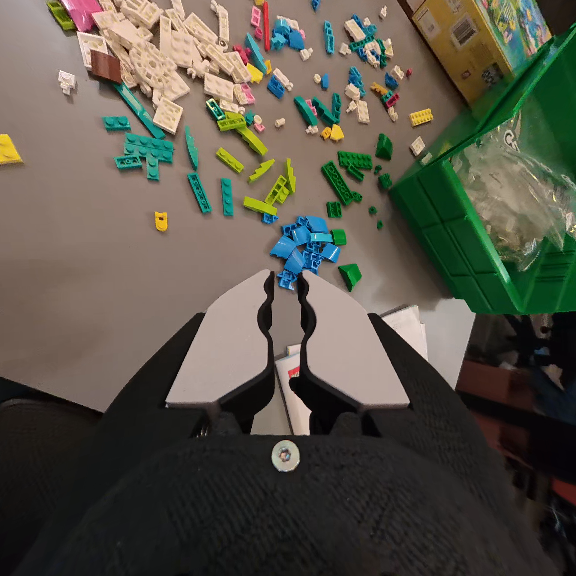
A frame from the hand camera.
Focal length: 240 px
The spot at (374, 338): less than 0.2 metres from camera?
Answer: yes
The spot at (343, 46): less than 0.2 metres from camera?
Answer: no
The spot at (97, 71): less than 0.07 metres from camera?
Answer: no
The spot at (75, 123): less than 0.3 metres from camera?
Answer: yes
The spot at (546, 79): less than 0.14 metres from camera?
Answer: no
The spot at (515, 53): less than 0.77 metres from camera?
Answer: yes
